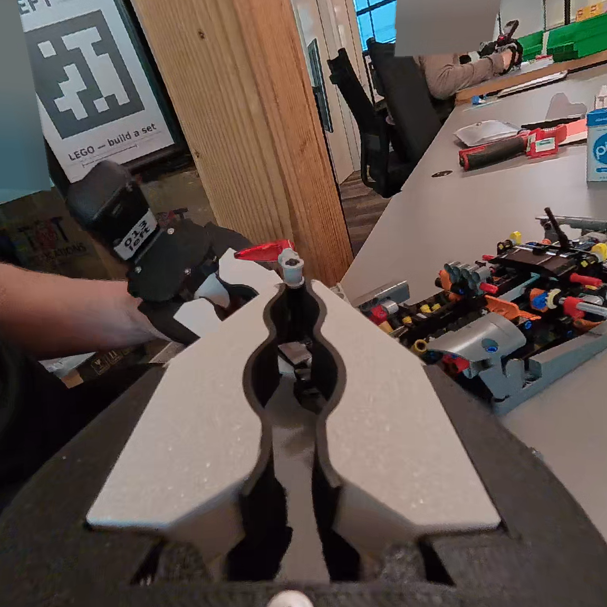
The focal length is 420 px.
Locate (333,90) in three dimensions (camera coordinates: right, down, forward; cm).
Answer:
(33.5, -238.7, 493.8)

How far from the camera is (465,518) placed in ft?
0.208

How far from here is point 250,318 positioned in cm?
11.0

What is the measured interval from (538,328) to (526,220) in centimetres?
23.8

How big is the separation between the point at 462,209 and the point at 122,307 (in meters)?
0.423

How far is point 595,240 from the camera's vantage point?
297 mm

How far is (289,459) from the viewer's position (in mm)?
244

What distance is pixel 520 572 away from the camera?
57mm

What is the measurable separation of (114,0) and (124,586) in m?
0.885

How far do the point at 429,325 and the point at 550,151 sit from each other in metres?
0.556

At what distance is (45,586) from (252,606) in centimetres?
2.8

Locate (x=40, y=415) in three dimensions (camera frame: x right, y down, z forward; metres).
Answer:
(-0.193, 0.083, 0.304)

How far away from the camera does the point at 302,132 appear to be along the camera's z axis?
0.708m

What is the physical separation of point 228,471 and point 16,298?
420mm

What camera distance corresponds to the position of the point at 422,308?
28.2cm

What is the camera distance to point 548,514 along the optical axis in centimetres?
6.4

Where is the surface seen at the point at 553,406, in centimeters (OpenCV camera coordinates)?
(13.2, 5.5, 22.4)

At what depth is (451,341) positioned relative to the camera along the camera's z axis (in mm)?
224
